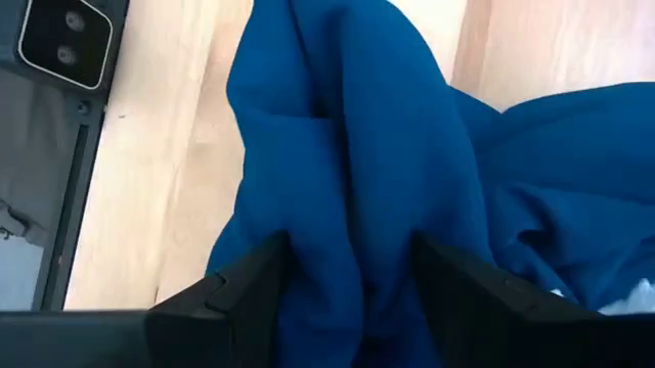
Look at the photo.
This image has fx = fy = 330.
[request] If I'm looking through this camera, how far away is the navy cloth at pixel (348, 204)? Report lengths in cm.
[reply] 10.6 cm
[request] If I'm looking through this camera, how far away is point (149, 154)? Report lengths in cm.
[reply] 19.8 cm
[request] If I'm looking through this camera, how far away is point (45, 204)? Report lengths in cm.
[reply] 20.6 cm
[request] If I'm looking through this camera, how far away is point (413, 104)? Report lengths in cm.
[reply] 10.8 cm
